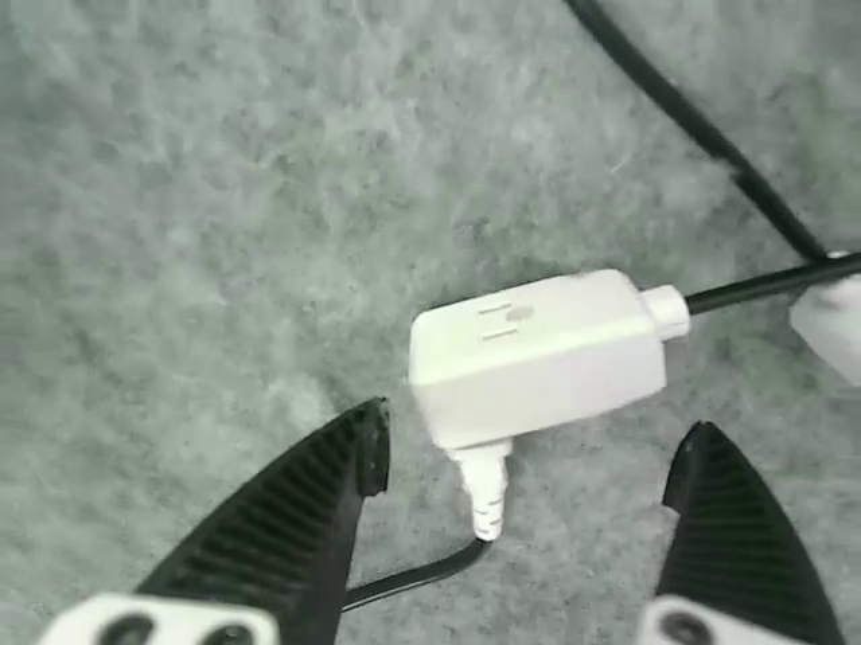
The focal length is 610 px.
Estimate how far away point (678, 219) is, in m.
0.13
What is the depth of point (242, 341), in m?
0.15
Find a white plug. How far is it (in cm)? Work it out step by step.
Pixel: (533, 356)
Endpoints: (437, 444), (625, 276)
Apparent size = sqrt((625 - 437)**2 + (444 - 276)**2) = 252 px
Actual size ~ 5.2 cm
Distance from the camera = focal length * actual size / apparent size = 610 * 5.2 / 252 = 12.6 cm
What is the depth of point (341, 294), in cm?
14.2
